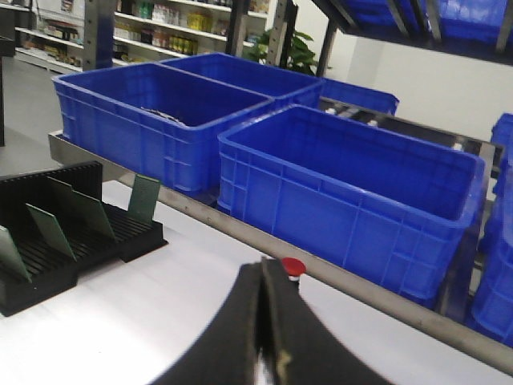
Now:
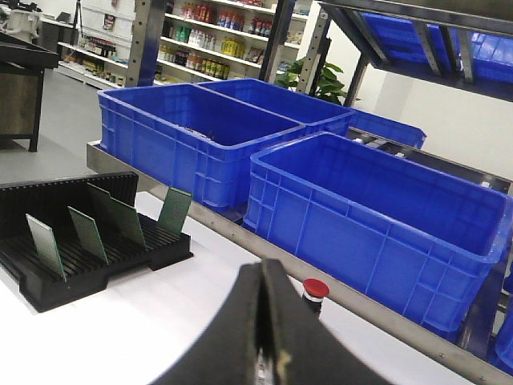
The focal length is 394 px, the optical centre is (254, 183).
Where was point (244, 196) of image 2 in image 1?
[217, 178]
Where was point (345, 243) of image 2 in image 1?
[319, 218]
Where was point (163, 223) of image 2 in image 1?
[132, 212]
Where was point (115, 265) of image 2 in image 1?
[84, 261]
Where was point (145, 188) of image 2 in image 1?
[114, 176]
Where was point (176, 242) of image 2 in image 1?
[148, 231]
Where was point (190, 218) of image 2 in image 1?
[163, 204]
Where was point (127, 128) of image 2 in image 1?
[89, 115]
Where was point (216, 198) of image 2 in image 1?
[188, 182]
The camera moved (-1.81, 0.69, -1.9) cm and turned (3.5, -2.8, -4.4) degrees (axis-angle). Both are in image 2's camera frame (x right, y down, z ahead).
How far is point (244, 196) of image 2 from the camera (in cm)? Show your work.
Match in image 1: (217, 178)
Lens distortion: small
With the camera's turn undone = (217, 178) rotated by (-3.5, 2.8, 4.4) degrees = (236, 200)
Shift in x = 236 − 244 = -8 px, too small to triangulate
Estimated depth ≈ 87.4 cm
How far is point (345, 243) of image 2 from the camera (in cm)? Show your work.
Match in image 1: (319, 218)
Lens distortion: small
With the camera's turn undone = (319, 218) rotated by (-3.5, 2.8, 4.4) degrees = (336, 249)
Shift in x = 336 − 345 = -9 px, too small to triangulate
Estimated depth ≈ 66.4 cm
